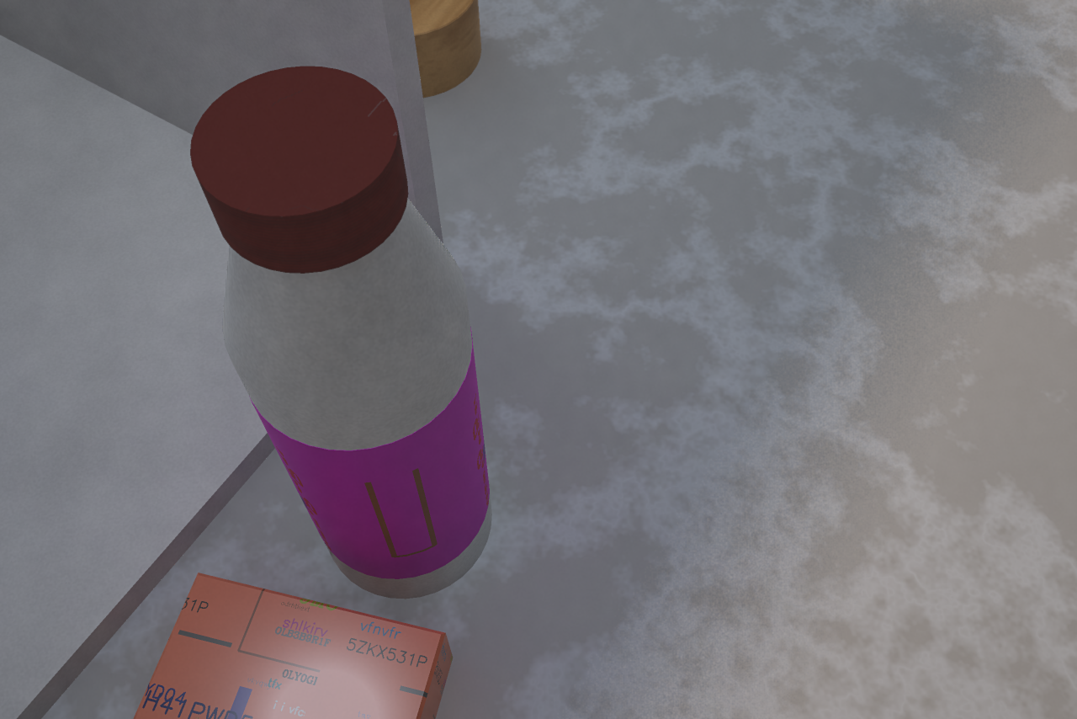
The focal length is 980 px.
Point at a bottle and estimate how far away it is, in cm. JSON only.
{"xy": [348, 326], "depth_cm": 15.6}
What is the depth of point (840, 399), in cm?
28.0
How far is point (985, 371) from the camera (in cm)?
28.5
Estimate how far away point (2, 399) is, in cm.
27.1
